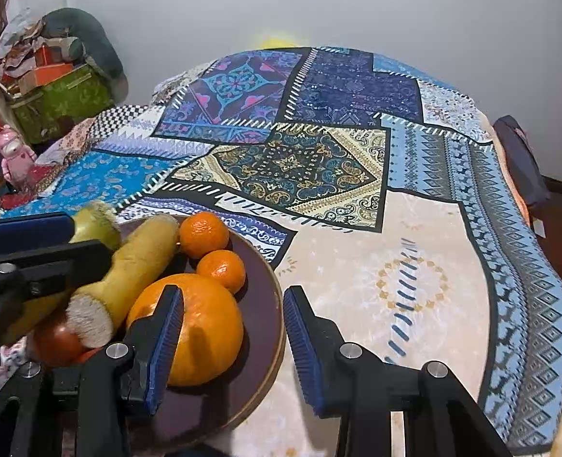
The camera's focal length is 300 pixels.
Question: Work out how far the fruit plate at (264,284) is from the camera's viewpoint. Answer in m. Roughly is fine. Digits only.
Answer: 0.20

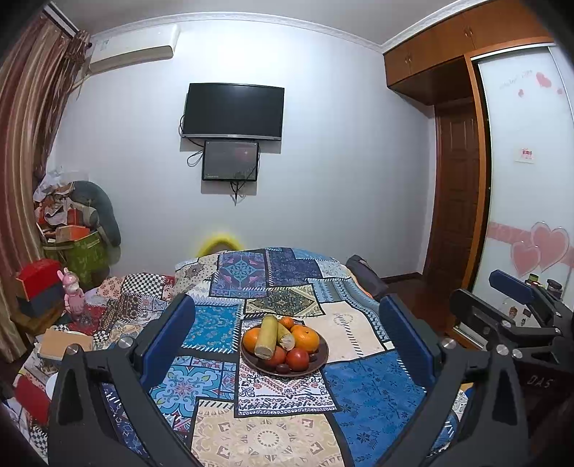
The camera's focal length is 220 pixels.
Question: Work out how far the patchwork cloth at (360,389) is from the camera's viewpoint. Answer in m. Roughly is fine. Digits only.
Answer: 0.33

